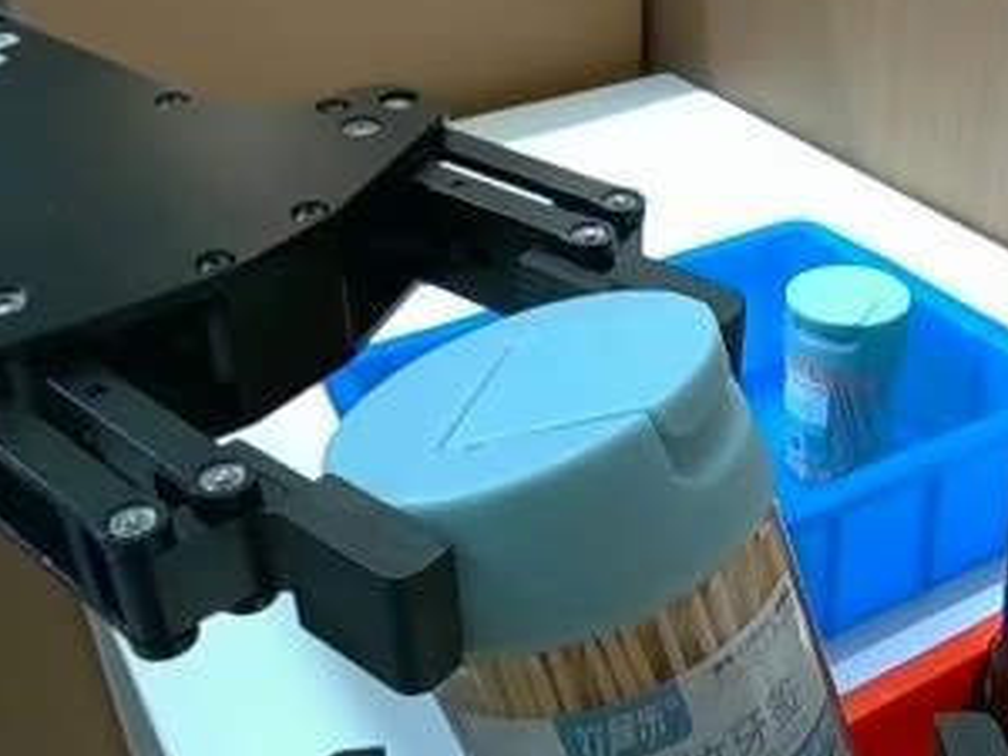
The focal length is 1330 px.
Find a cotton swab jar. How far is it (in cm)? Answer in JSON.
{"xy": [643, 707], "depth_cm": 14.5}
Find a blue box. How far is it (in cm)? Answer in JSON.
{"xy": [912, 522], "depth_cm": 46.6}
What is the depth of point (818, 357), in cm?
51.3
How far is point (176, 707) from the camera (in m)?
0.45
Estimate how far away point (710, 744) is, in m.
0.15
